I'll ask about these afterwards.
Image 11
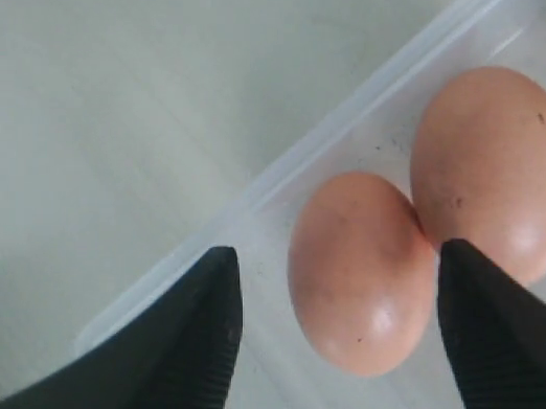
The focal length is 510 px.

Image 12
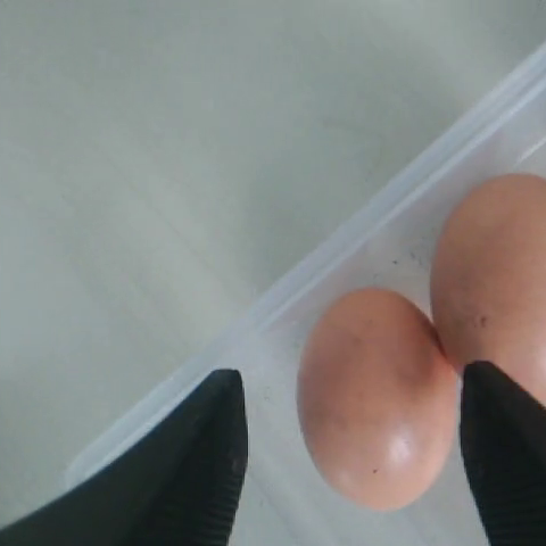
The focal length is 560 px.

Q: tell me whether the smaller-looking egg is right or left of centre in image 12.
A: right
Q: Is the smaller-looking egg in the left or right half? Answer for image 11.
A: right
